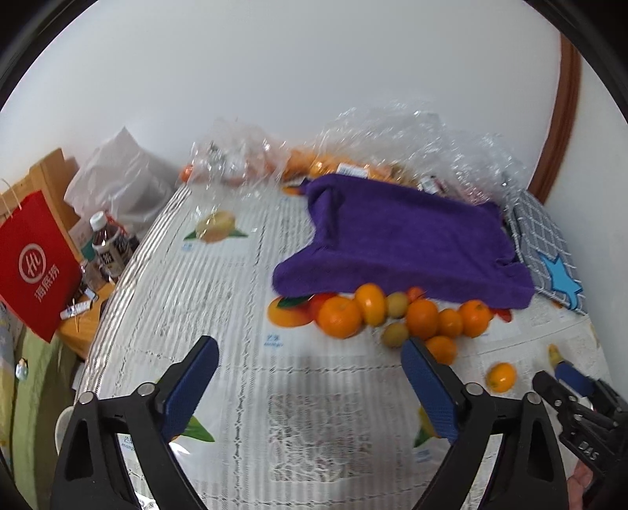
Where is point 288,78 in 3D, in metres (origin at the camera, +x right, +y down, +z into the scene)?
(-0.044, -0.388, 0.369)

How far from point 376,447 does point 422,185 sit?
0.429 metres

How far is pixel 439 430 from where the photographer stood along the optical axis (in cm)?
6.3

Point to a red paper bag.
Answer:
[31, 263]

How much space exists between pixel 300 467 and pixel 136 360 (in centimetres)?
17.5

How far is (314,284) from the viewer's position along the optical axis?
0.813 feet

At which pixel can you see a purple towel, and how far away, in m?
[400, 235], 0.332 m

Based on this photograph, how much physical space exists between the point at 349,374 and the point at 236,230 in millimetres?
232

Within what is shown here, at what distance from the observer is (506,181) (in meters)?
0.345

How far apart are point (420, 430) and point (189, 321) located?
0.238 m

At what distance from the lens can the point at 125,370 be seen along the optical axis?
0.166 metres

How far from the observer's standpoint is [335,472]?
13.5 cm

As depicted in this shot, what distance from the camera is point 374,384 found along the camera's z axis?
7.51 inches

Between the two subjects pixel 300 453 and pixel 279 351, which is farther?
pixel 279 351

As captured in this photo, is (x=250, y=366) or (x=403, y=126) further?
(x=403, y=126)

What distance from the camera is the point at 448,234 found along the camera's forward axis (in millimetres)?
349

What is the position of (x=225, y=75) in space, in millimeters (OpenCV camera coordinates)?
(-175, -404, 350)

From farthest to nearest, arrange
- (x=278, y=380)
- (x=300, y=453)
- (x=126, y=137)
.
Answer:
(x=126, y=137) > (x=278, y=380) > (x=300, y=453)

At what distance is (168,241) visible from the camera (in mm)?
288

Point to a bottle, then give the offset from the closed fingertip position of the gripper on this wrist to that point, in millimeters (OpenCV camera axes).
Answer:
[106, 239], offset (-328, -86, 153)

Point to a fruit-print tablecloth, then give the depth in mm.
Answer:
(204, 298), 236 mm
